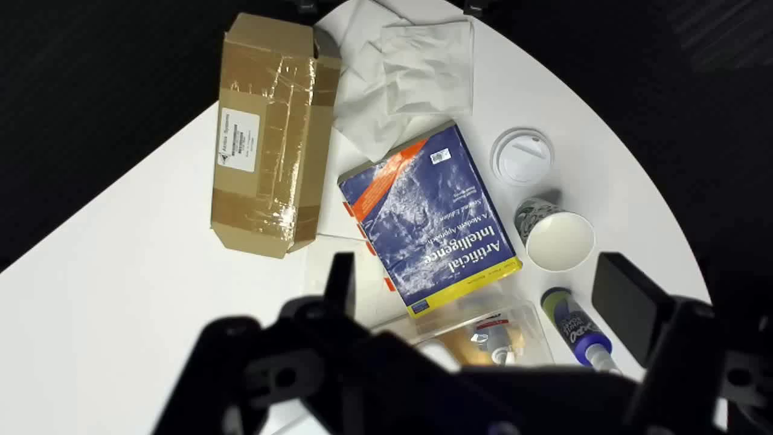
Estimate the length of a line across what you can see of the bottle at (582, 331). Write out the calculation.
True size ≈ 4.6 cm
Edge pixels: (566, 343), (594, 324)
Size in the image = √((594 - 566)² + (343 - 324)²) = 34 px
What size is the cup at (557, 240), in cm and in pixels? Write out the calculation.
True size ≈ 10.8 cm
Edge pixels: (514, 222), (589, 254)
Size in the image = √((589 - 514)² + (254 - 222)²) = 82 px
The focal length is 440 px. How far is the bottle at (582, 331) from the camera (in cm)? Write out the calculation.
Distance from the camera = focal length · true size / size in the image = 440 · 4.6 / 34 = 59.5 cm
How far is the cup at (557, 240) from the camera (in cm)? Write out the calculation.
Distance from the camera = focal length · true size / size in the image = 440 · 10.8 / 82 = 58.0 cm
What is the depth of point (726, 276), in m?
1.596
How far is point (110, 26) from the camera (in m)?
1.294
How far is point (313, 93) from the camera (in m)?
0.555
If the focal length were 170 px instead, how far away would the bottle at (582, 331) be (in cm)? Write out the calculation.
Distance from the camera = focal length · true size / size in the image = 170 · 4.6 / 34 = 23.0 cm
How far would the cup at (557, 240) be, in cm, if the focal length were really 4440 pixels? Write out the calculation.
Distance from the camera = focal length · true size / size in the image = 4440 · 10.8 / 82 = 584.8 cm
